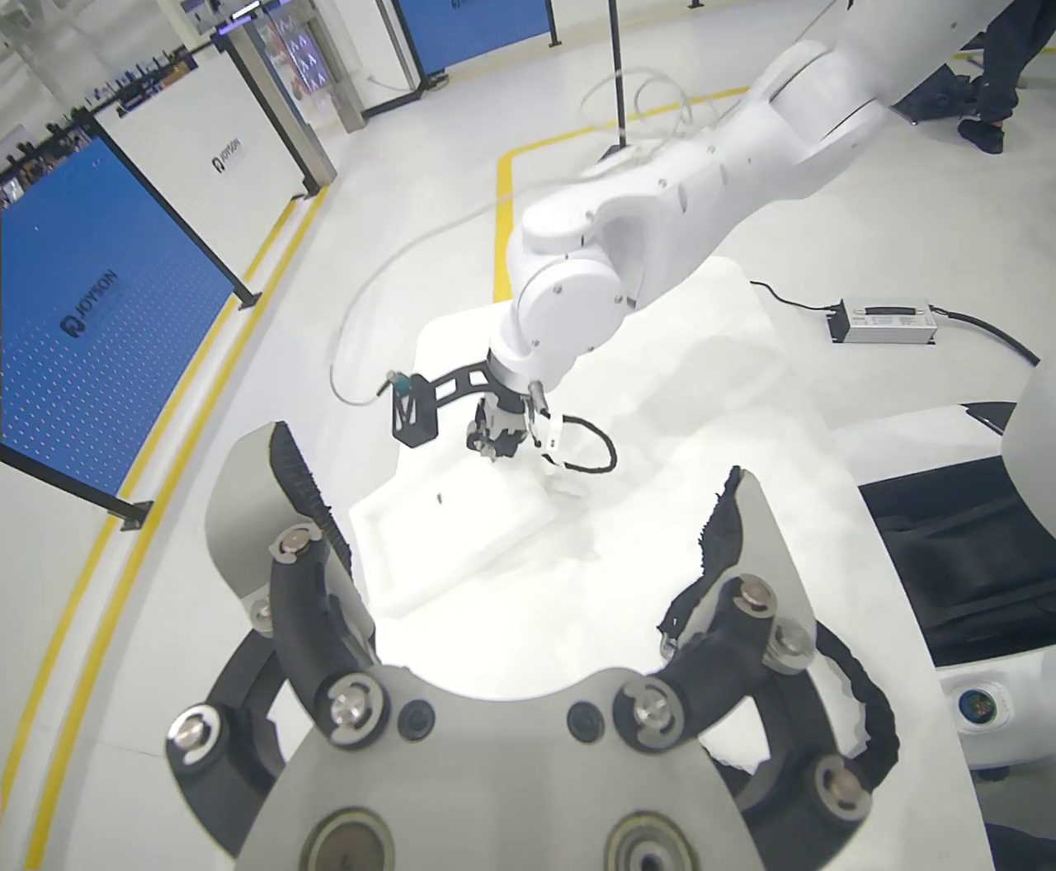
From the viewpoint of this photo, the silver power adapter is 1169 mm away.
